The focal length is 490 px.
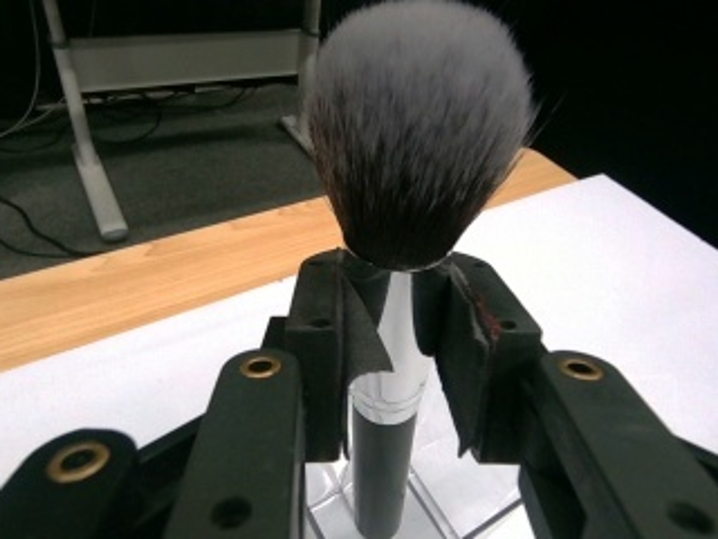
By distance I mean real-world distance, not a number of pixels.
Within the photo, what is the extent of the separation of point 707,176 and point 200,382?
74.6cm

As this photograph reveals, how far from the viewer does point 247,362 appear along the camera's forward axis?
7.1 cm

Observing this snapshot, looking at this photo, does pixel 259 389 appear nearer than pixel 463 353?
Yes

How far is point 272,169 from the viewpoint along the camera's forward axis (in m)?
1.646

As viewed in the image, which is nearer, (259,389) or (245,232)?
(259,389)

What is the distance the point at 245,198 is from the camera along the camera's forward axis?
1507 mm

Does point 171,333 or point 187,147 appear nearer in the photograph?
point 171,333

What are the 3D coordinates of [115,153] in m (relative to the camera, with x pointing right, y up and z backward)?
(-0.801, 0.380, -1.571)

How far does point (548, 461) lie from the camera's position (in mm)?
69

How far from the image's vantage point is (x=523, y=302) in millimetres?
379

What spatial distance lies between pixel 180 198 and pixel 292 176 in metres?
0.378

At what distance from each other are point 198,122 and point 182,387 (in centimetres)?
170.7

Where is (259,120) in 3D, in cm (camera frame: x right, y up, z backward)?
(-38.8, 57.9, -187.5)

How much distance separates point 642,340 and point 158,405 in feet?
1.119

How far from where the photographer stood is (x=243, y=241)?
0.405 m

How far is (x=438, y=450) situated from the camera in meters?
0.279

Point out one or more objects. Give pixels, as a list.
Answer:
- makeup brush [411, 124]

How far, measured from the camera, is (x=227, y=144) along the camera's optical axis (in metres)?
1.715
